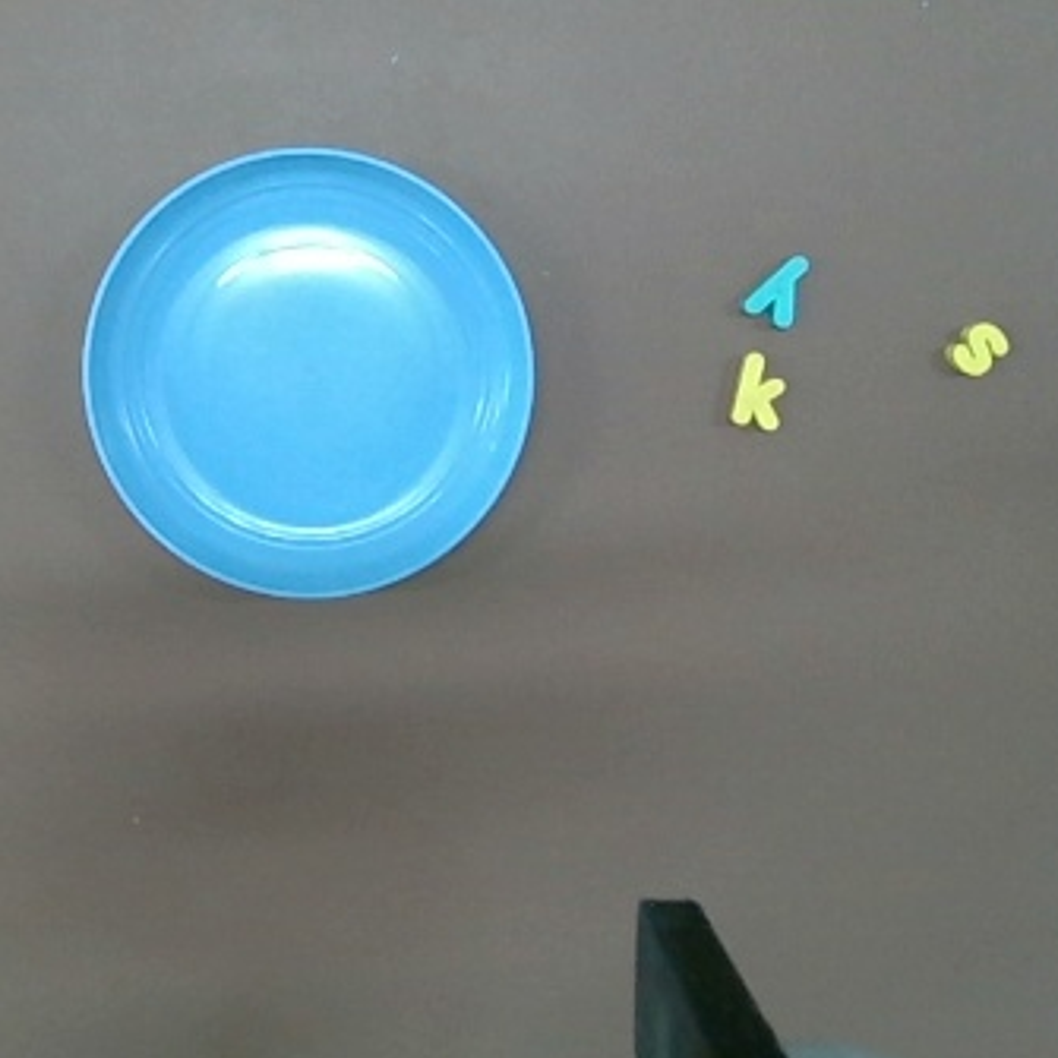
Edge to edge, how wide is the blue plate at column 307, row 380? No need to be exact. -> 197 millimetres
